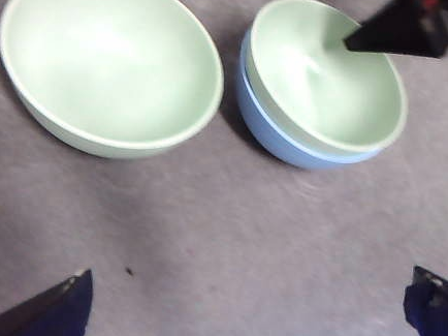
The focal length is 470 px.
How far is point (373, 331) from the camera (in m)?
0.361
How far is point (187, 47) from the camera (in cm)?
34.6
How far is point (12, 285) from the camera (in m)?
0.272
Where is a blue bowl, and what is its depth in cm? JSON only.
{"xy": [266, 131], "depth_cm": 35.1}
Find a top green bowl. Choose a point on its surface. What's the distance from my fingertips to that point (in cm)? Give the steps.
Where the fingertips would meet: at (256, 302), depth ≈ 12.3 cm
Top green bowl: at (334, 98), depth ≈ 41.9 cm
Forward = object depth − fingertip depth = 41.9 − 12.3 = 29.6 cm
Right of the fingertips ≈ 7.3 cm
Down from the fingertips ≈ -11.1 cm
Straight-line distance = √(forward² + right² + down²) = √(29.6² + 7.3² + (-11.1)²) = 32.4 cm
